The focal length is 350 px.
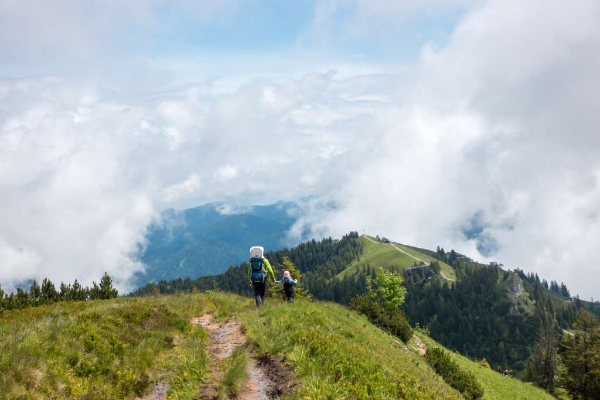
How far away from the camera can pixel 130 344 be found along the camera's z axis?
11.7 meters

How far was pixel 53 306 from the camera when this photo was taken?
16344 millimetres

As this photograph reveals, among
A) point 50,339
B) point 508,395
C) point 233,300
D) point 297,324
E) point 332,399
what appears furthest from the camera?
point 508,395

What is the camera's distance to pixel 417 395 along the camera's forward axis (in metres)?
9.54

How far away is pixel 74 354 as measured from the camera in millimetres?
9695

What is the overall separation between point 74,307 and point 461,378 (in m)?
22.9

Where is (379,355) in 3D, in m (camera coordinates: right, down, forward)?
(2.90, 5.67, 12.95)

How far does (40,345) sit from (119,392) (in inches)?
103

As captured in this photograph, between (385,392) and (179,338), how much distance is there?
8558 mm

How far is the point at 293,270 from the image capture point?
182 feet

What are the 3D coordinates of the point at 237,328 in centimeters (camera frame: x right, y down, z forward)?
(-279, 573, 1585)

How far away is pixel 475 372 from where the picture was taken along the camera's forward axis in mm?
32844

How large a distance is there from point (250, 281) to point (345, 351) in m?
9.10

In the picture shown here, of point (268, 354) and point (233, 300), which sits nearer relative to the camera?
point (268, 354)

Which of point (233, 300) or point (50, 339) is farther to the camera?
point (233, 300)

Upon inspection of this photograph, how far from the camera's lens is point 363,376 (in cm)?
960

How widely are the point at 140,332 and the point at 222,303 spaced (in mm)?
8998

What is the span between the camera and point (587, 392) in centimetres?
4538

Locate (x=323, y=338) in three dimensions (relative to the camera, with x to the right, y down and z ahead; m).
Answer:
(0.77, 4.61, 11.82)

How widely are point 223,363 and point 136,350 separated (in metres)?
3.08

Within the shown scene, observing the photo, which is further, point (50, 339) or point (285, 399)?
point (50, 339)

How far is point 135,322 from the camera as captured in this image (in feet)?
45.3

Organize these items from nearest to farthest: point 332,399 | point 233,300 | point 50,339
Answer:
point 332,399 < point 50,339 < point 233,300
